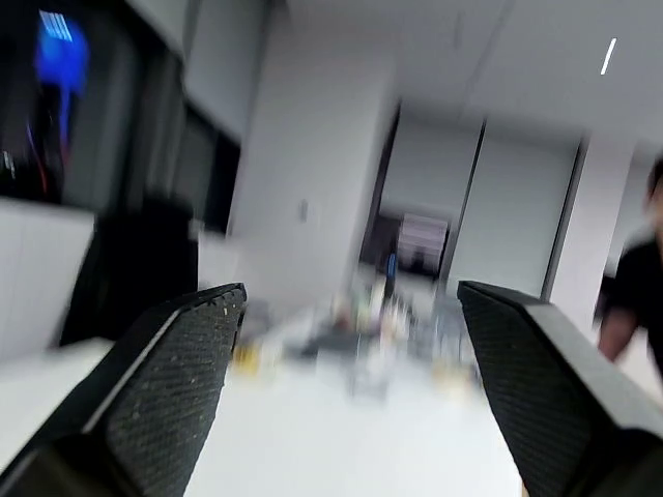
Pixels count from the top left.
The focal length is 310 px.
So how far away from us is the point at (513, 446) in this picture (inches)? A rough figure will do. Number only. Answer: 3
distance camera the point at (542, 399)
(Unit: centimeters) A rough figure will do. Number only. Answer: 6
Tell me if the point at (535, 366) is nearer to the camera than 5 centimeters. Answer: No
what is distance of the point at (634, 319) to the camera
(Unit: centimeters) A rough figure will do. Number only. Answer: 96
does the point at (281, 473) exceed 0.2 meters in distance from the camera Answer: Yes
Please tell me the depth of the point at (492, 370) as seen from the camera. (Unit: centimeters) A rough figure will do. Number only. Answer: 8
